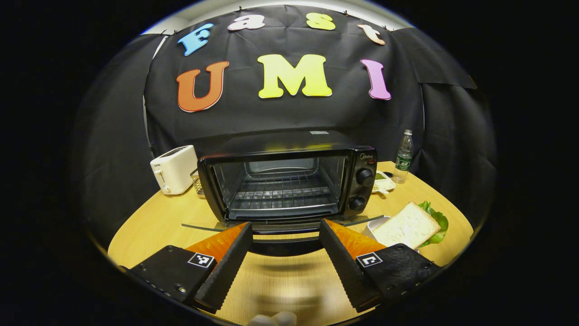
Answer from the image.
- point x=338, y=227 depth (from camera) (cm): 12.5
- point x=353, y=217 depth (from camera) (cm): 30.8
- point x=192, y=159 depth (from camera) (cm): 52.8
- point x=219, y=155 depth (from camera) (cm): 22.7
- point x=380, y=165 depth (from camera) (cm): 58.1
- point x=237, y=259 depth (from camera) (cm): 9.0
